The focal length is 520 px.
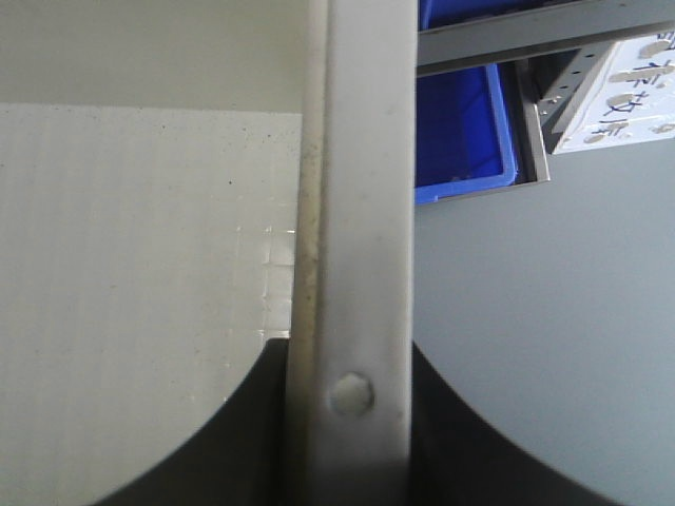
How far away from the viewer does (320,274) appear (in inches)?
3.04

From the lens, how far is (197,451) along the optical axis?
2.82 inches

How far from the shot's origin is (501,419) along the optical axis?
1099 mm

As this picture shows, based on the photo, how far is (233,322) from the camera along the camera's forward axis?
284mm

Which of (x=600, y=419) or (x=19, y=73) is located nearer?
(x=19, y=73)

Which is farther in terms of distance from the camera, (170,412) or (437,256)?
(437,256)

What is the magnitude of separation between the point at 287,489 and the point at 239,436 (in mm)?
15

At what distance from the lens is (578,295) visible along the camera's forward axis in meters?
1.103

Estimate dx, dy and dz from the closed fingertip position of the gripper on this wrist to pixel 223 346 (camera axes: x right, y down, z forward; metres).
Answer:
(-0.064, 0.030, 0.161)

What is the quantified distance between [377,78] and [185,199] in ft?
0.752

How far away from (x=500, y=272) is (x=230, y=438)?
110.6 centimetres

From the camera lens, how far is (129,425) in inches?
10.96

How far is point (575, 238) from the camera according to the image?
111.4 centimetres

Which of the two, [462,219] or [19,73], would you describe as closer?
[19,73]

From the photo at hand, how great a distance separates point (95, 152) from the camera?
29.9 centimetres

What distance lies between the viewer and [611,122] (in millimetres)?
1061

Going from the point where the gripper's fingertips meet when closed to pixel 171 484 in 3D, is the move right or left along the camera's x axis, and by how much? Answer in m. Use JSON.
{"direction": "left", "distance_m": 0.020}

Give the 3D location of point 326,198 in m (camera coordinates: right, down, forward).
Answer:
(-0.002, -0.006, 0.080)

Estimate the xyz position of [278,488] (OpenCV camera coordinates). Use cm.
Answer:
(-0.7, 3.0, 6.1)

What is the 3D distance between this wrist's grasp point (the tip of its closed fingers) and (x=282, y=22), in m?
0.131

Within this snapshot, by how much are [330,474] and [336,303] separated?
2.4 cm

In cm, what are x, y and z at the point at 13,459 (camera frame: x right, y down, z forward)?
(-17.5, 11.9, 27.8)

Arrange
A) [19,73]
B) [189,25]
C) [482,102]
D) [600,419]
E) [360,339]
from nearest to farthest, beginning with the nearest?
[360,339], [189,25], [19,73], [482,102], [600,419]

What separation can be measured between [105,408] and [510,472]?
269 mm

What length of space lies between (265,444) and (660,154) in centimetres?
126.8

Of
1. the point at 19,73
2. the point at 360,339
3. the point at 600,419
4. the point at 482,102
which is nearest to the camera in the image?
the point at 360,339

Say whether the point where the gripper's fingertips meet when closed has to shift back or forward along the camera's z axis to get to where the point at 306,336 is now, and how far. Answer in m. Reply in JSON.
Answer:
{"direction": "back", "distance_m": 0.043}
